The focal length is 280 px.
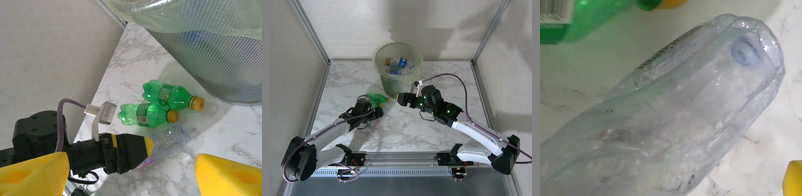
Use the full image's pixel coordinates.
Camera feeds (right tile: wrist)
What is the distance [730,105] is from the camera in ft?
0.56

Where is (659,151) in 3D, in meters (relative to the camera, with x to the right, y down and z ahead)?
(-0.006, 0.028, 0.152)

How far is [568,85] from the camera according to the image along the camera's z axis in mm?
136

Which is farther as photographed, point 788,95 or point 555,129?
point 788,95

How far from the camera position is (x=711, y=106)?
166 millimetres

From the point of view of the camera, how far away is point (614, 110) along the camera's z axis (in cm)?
14.5

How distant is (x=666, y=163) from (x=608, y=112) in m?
0.04

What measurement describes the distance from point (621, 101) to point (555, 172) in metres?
0.05

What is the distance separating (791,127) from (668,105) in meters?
0.11

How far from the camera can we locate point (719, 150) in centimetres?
17.7

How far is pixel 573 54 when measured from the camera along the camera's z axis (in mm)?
136

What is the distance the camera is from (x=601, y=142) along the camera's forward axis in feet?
0.46

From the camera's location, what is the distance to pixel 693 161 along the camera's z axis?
0.17 metres

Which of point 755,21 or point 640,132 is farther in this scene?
point 755,21

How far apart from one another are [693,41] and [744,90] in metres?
0.04

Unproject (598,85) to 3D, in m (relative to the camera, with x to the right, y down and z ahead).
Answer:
(-0.037, -0.006, 0.143)

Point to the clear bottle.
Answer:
[660,145]

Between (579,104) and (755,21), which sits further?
(755,21)
